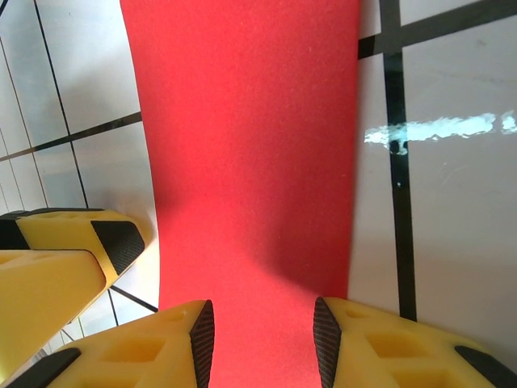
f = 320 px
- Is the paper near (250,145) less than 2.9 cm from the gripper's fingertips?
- nope
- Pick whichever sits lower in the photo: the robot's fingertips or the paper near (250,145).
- the robot's fingertips
